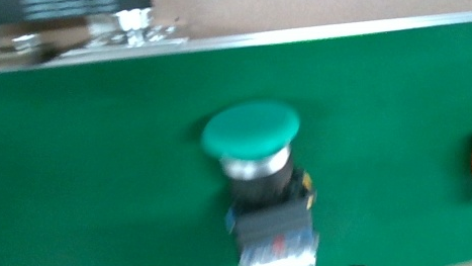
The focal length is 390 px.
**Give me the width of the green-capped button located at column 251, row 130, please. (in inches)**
1.0 in

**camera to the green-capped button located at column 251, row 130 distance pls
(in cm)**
17.0 cm

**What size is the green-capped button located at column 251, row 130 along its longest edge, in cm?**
4.2 cm

